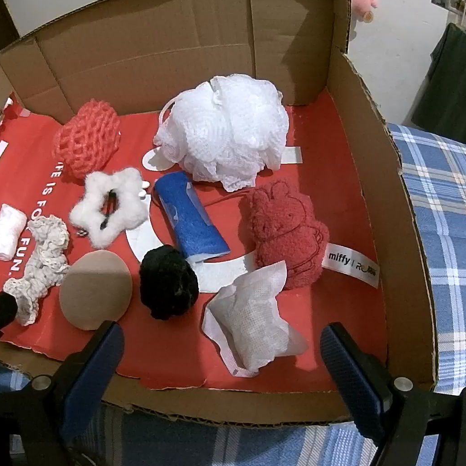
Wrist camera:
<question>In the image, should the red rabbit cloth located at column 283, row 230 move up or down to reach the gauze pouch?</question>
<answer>Down.</answer>
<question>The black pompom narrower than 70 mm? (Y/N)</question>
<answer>Y.</answer>
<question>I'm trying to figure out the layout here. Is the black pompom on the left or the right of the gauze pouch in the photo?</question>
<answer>Left.</answer>
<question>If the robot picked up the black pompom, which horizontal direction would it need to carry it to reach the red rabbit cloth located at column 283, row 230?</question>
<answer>Right.</answer>
